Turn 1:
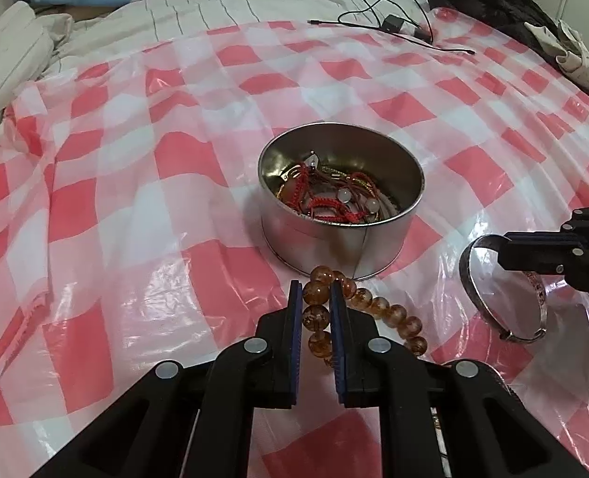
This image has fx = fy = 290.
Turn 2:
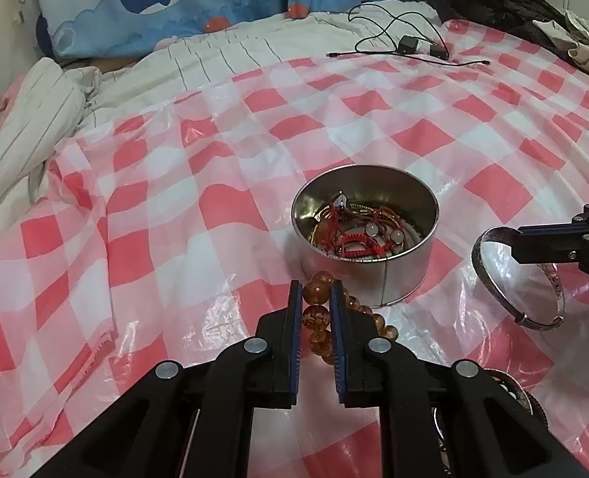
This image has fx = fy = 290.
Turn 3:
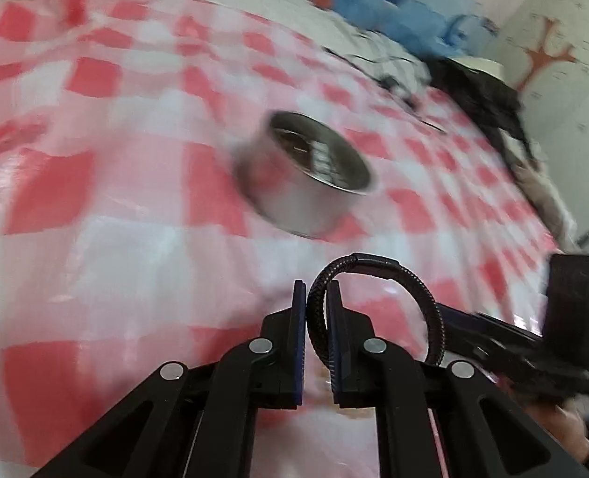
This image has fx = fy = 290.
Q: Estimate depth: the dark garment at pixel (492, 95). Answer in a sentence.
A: Along the camera's viewing axis, the dark garment at pixel (492, 95) is 27.2 inches out.
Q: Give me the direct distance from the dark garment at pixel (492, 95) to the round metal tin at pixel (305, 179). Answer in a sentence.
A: Between the dark garment at pixel (492, 95) and the round metal tin at pixel (305, 179), the distance is 36.3 inches.
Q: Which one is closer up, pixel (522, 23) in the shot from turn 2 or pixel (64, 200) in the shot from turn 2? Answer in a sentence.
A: Of pixel (64, 200) in the shot from turn 2 and pixel (522, 23) in the shot from turn 2, the one nearer the lens is pixel (64, 200) in the shot from turn 2.
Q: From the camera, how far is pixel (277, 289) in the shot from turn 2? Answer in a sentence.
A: The picture puts pixel (277, 289) in the shot from turn 2 at a depth of 7.3 inches.
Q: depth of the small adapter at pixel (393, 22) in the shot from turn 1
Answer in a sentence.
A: The small adapter at pixel (393, 22) in the shot from turn 1 lies at roughly 20.3 inches from the camera.
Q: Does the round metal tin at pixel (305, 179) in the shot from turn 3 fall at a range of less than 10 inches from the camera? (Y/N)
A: Y
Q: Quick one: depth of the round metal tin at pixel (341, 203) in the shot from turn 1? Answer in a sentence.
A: The z-distance from the camera to the round metal tin at pixel (341, 203) in the shot from turn 1 is 7.6 inches.
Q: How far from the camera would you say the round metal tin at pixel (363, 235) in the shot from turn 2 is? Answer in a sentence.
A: The round metal tin at pixel (363, 235) in the shot from turn 2 appears at a camera distance of 8.4 inches.
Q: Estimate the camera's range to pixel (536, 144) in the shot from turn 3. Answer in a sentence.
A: From where the picture was taken, pixel (536, 144) in the shot from turn 3 is about 26.3 inches away.
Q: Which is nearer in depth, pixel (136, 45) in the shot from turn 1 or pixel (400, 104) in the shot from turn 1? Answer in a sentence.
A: Of pixel (136, 45) in the shot from turn 1 and pixel (400, 104) in the shot from turn 1, the shallower in depth is pixel (400, 104) in the shot from turn 1.
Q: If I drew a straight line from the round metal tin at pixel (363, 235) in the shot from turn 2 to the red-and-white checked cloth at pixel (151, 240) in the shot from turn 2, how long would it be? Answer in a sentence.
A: Measured point to point, the round metal tin at pixel (363, 235) in the shot from turn 2 and the red-and-white checked cloth at pixel (151, 240) in the shot from turn 2 are 6.9 inches apart.
